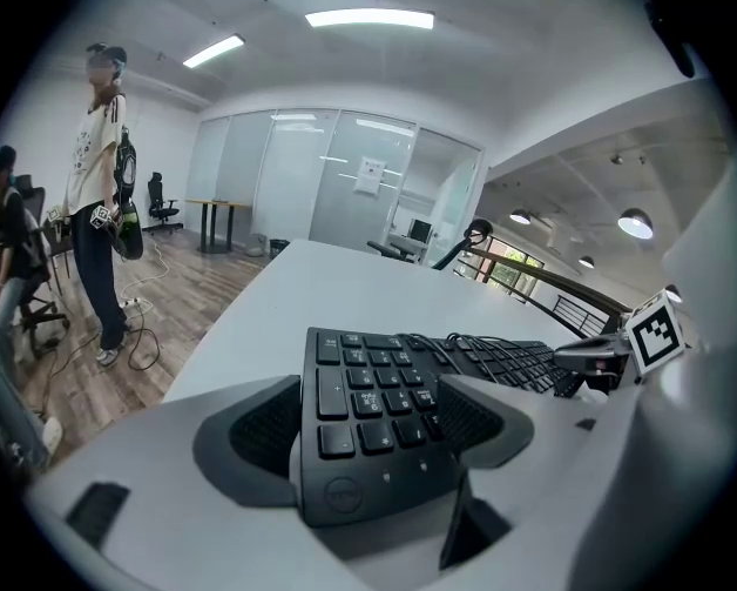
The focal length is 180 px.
Q: Out of the keyboard seen at column 372, row 374 and the point at column 367, row 228, which is closer in? Reply in plain English.
A: Going with the keyboard seen at column 372, row 374.
Q: Tell me which of the point at column 430, row 149 and the point at column 434, row 181 is more distant from the lens. Reply in plain English.
A: Farther: the point at column 434, row 181
Q: How far away does the point at column 271, row 246 sit from the point where this was shot? Reply in plain English.
A: Somewhere near 2.45 meters.
Q: Is the point at column 377, row 422 or is the point at column 269, row 145 the farther one from the camera? Reply in plain English.
A: I think the point at column 269, row 145.
Q: Checking: how far is the point at column 255, row 195 from my camera right now? Reply in plain English.
A: 2.36 meters or so.
Q: So how far is the point at column 271, row 246 from the point at column 434, row 181? Reply in plain English.
A: Around 2.69 meters, point to point.
